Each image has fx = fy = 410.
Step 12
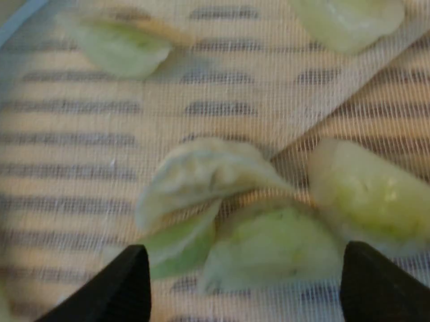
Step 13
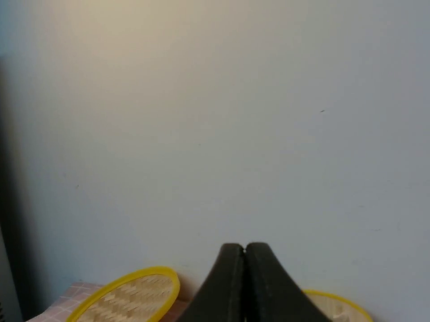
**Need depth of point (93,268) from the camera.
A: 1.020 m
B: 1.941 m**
A: 1.020 m

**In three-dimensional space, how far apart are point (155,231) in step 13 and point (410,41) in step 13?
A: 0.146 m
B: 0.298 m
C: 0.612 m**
C: 0.612 m

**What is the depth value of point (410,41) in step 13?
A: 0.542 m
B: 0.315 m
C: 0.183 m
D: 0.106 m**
A: 0.542 m

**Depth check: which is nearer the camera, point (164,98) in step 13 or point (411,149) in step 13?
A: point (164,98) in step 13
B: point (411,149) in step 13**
B: point (411,149) in step 13

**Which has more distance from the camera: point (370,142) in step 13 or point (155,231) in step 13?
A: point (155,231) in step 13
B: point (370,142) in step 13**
A: point (155,231) in step 13

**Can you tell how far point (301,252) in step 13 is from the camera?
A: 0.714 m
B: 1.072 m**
A: 0.714 m

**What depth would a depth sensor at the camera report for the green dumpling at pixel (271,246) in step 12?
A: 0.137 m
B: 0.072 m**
A: 0.137 m

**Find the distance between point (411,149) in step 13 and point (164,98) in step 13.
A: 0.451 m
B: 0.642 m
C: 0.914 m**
A: 0.451 m

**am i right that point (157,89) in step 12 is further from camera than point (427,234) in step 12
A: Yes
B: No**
A: Yes

